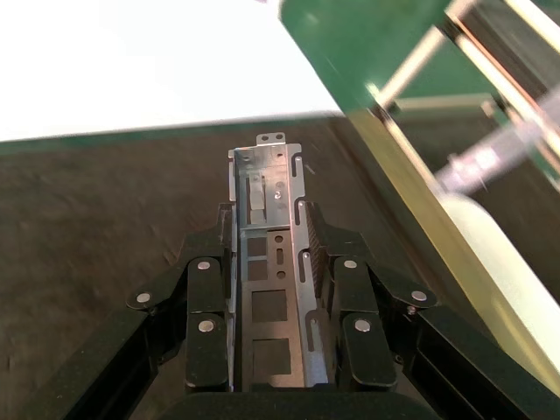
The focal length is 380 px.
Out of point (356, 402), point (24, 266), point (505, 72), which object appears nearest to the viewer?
point (356, 402)

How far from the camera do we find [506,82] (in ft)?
2.83

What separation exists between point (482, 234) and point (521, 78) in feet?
2.00

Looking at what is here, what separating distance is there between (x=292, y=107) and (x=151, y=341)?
1.486ft

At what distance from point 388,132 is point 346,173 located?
0.09 meters

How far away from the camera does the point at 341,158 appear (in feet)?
1.24

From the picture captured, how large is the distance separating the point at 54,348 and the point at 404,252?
0.27 m

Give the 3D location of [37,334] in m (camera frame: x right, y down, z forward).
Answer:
(-0.128, 0.066, 0.189)

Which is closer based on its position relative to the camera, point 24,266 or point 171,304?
point 171,304

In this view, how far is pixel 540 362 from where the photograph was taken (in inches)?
12.00

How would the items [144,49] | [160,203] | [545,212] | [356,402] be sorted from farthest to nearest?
[545,212], [144,49], [160,203], [356,402]

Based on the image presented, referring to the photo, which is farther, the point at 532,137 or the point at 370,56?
the point at 370,56

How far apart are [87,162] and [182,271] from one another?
0.602ft

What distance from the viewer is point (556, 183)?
5.277 feet

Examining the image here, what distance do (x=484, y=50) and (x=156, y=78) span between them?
82.7 centimetres

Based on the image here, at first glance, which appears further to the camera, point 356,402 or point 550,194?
point 550,194

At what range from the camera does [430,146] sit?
1.42m

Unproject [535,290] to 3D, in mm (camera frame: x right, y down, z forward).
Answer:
(260, 83, 409)

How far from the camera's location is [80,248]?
0.22 metres

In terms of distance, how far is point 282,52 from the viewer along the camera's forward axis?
1.833 feet

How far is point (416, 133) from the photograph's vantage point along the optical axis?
143.8 centimetres

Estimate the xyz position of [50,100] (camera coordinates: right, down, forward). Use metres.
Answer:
(-0.201, -0.096, 0.315)

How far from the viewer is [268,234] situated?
16.7cm
